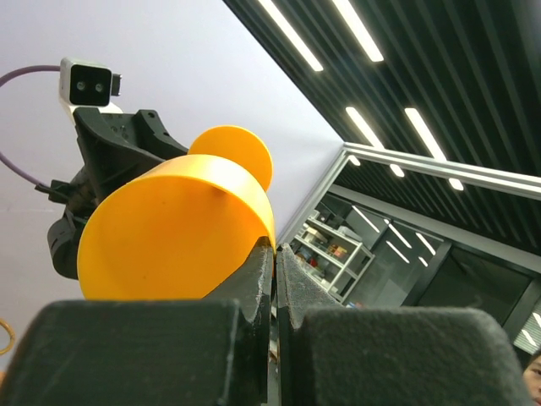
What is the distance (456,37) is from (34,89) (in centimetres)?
212.7

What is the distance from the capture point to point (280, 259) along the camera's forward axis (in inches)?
4.60

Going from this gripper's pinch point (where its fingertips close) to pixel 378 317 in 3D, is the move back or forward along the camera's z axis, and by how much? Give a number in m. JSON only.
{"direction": "back", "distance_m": 0.116}

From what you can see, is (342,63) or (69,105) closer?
(69,105)

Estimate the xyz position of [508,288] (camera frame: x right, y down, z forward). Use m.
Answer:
(2.637, 0.928, 3.696)

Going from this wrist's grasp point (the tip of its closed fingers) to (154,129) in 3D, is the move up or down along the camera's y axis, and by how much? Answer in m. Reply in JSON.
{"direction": "up", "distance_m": 0.099}

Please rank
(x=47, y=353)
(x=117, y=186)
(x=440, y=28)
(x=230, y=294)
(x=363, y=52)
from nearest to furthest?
(x=47, y=353), (x=230, y=294), (x=117, y=186), (x=440, y=28), (x=363, y=52)

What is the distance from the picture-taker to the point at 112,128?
332 millimetres

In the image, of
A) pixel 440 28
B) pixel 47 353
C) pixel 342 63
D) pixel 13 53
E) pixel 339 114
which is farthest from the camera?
pixel 339 114

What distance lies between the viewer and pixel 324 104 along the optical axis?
3683mm

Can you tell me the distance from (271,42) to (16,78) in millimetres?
3057

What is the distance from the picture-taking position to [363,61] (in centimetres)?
259.0

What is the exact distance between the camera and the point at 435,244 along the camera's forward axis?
4317 mm

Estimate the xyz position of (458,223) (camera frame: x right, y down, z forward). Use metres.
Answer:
(2.283, 0.221, 4.093)

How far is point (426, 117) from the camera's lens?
2676 mm

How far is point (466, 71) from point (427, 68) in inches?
9.82

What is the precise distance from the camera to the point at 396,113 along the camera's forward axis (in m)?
2.91

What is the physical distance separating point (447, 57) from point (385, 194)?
3.02 m

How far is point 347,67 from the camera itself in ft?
9.20

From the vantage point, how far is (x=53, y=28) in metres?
0.61

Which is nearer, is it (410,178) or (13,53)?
(13,53)

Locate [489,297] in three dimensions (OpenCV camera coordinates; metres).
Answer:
(2.477, 1.060, 3.791)

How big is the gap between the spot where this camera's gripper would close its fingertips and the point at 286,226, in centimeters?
87.9

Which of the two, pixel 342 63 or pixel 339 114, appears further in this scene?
pixel 339 114

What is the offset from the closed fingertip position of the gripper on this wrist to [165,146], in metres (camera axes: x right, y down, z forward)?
(-0.113, -0.079, 0.188)

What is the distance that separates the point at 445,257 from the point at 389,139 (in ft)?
6.09

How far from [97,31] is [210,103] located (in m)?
0.27
